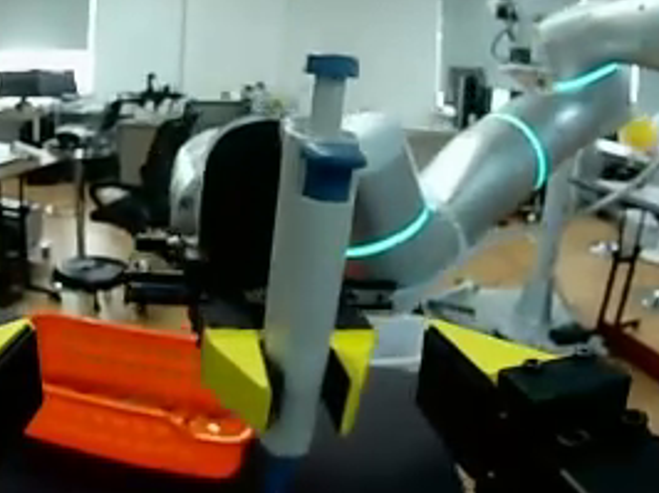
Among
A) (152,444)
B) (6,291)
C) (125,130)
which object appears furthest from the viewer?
(125,130)

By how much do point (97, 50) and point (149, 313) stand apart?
12.455ft

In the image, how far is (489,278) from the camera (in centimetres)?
324.8

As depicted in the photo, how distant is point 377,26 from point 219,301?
5093mm

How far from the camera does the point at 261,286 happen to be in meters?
0.270

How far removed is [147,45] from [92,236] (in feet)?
8.657

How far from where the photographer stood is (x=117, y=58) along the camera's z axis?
4.936m

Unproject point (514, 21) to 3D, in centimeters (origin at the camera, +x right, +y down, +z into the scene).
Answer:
(83.1, -90.9, 201.9)

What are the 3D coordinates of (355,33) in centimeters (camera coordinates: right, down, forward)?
(30.1, -204.8, 483.9)

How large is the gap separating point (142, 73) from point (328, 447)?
5.207 metres

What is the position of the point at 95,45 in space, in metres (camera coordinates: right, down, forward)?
(-2.470, -2.099, 4.895)

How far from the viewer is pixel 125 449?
47.4 centimetres

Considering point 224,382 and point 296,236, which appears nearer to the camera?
point 296,236

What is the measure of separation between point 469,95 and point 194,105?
9.155 ft

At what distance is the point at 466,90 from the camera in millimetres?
4787

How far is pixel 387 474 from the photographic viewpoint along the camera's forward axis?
52.5 centimetres

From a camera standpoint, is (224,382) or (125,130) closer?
(224,382)

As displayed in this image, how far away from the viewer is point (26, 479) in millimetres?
421

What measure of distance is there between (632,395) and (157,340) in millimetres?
2087

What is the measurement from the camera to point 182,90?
497.3 centimetres

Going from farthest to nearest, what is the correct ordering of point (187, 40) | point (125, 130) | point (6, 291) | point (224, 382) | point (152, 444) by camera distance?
1. point (187, 40)
2. point (125, 130)
3. point (6, 291)
4. point (152, 444)
5. point (224, 382)

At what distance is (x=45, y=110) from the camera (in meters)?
4.662
